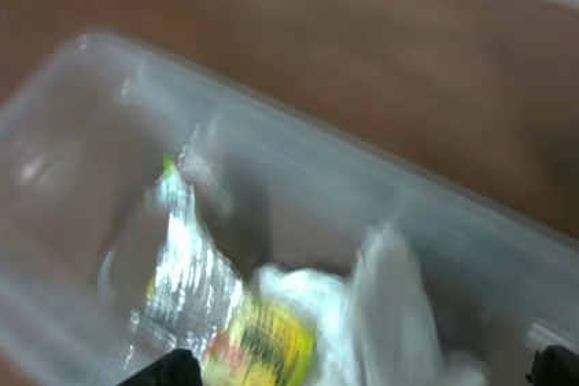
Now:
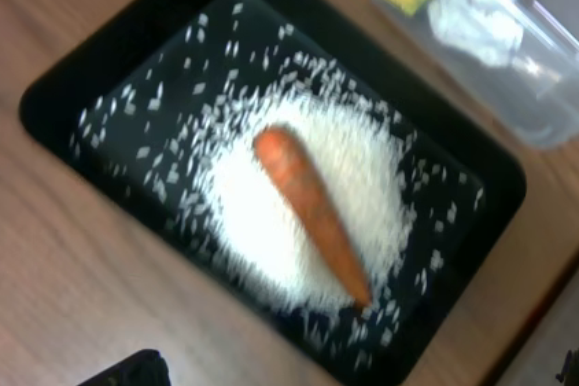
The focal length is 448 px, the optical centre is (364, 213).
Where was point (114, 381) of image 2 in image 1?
on the gripper
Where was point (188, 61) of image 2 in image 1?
out of view
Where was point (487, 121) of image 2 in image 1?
out of view
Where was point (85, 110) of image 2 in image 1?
out of view
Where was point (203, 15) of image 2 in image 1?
out of view
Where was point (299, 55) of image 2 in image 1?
out of view
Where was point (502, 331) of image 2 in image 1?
out of view
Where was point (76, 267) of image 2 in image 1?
out of view
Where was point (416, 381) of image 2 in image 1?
out of view
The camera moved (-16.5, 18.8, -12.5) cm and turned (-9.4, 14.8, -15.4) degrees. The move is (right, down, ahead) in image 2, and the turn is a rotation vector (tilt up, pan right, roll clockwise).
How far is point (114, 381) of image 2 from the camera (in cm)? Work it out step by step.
In image 1: it moves with the camera, so can't triangulate
Depth by eye ≈ 7.6 cm
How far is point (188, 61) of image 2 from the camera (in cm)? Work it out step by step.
In image 1: out of view, so can't triangulate
Depth by eye ≈ 30.7 cm
